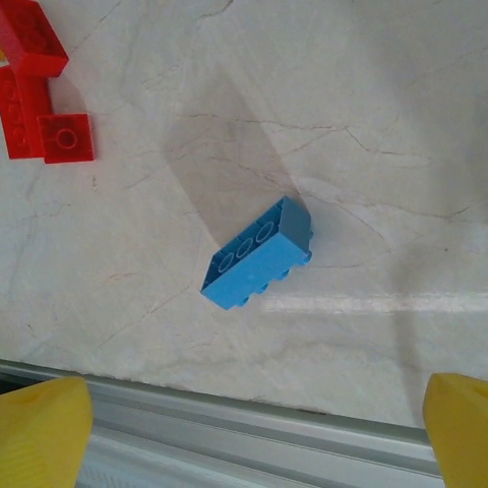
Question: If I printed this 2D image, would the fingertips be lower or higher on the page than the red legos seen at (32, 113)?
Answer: lower

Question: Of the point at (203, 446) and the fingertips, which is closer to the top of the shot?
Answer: the fingertips

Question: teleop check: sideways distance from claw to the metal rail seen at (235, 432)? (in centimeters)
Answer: left by 1.2cm

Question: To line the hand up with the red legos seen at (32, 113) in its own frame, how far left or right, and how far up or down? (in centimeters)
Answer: left by 15.6cm, up by 3.3cm

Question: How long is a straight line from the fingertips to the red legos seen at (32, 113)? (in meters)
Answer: approx. 0.275m

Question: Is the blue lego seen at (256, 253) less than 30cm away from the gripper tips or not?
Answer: yep

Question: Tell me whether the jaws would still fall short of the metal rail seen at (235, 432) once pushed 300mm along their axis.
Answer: nope

